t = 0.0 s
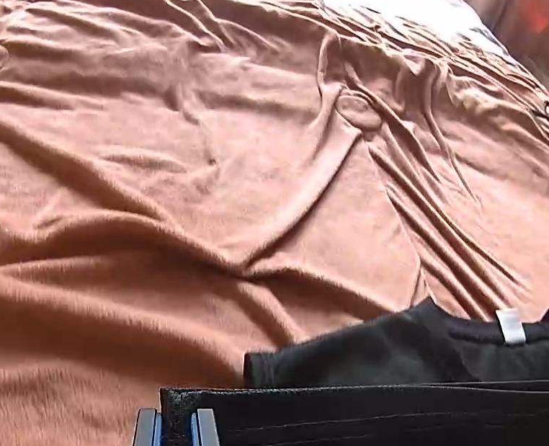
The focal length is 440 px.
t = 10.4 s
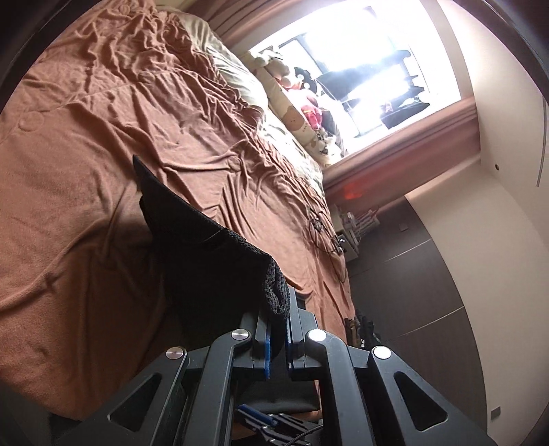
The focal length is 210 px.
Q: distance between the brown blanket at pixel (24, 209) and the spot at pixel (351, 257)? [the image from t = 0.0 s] 21.4cm
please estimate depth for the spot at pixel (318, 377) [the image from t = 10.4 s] 6.7cm
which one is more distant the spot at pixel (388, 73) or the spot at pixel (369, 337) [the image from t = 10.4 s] the spot at pixel (388, 73)
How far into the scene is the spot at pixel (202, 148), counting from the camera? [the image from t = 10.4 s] 48.4cm
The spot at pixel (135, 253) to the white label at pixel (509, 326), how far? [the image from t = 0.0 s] 26.5cm
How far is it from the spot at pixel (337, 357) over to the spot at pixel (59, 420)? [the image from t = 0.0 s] 14.1cm
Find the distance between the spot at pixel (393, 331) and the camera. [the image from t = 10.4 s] 136.8cm
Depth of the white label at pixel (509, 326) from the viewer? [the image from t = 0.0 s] 29.1cm
